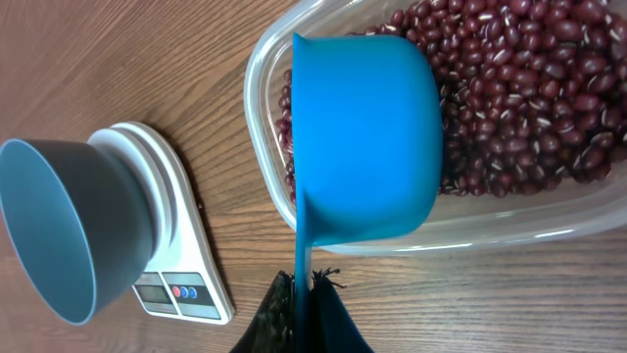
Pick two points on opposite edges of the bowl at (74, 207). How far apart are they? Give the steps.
Actual size ≈ 13.7 cm
Edge pixels: (38, 140), (116, 296)
Apparent size = sqrt((116 - 38)^2 + (296 - 140)^2) = 174 px
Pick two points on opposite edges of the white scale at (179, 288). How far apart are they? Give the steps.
Actual size ≈ 21.7 cm
Edge pixels: (122, 123), (190, 320)
Apparent size = sqrt((190 - 122)^2 + (320 - 123)^2) = 208 px
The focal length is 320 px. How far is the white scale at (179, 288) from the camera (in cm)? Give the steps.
Distance from the camera = focal length * actual size / apparent size = 320 * 21.7 / 208 = 33.4 cm
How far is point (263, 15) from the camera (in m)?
0.229
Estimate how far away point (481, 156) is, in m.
0.134
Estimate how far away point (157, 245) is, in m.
0.296
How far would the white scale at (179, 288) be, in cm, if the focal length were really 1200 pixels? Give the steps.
Distance from the camera = focal length * actual size / apparent size = 1200 * 21.7 / 208 = 125.2 cm
